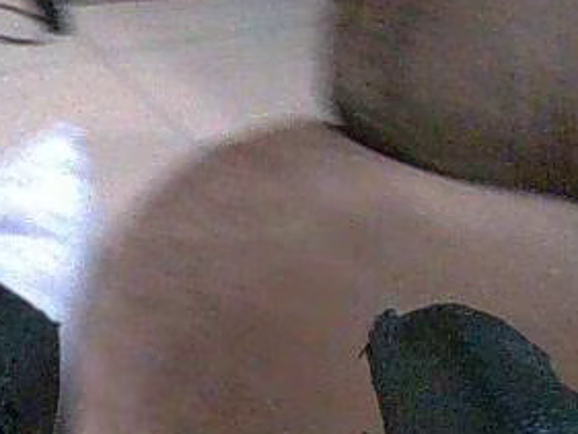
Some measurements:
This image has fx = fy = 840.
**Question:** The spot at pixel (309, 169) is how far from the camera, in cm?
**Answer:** 61.1 centimeters.

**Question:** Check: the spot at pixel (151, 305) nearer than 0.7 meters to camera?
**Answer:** Yes.

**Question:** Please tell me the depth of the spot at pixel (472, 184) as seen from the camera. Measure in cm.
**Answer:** 65.8 centimeters.

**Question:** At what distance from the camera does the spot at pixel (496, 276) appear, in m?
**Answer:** 0.533 meters.

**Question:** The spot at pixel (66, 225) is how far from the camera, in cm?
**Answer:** 54.3 centimeters.

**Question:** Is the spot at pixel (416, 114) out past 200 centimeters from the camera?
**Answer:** No.

